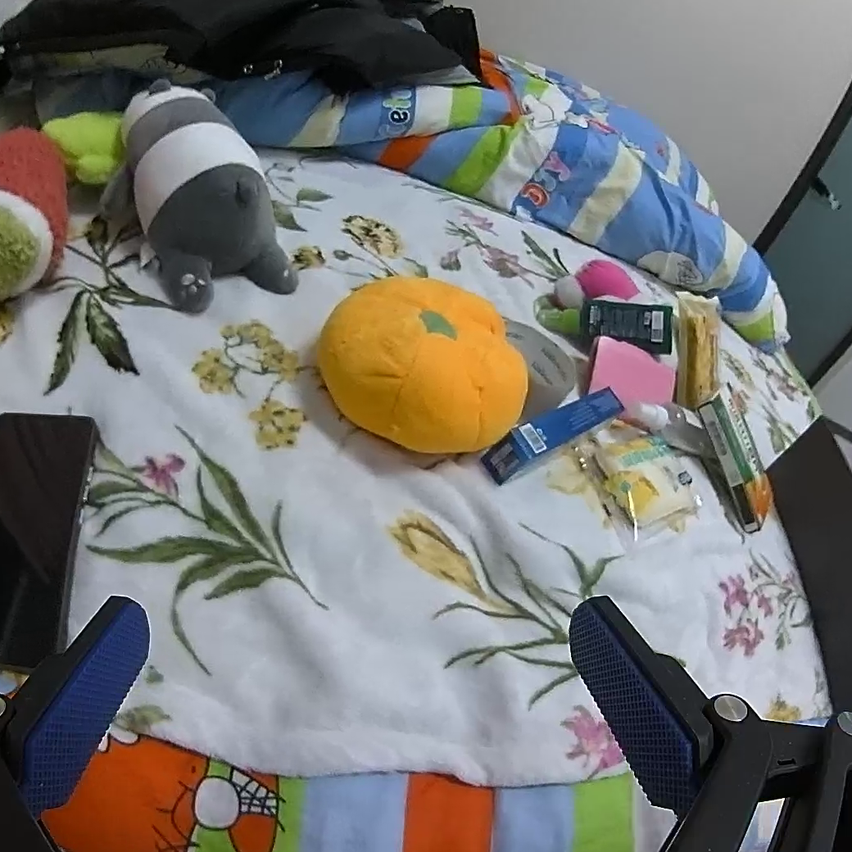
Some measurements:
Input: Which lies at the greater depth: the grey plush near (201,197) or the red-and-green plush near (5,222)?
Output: The grey plush.
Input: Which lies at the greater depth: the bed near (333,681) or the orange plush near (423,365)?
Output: The orange plush.
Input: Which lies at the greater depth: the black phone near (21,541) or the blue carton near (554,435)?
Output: The blue carton.
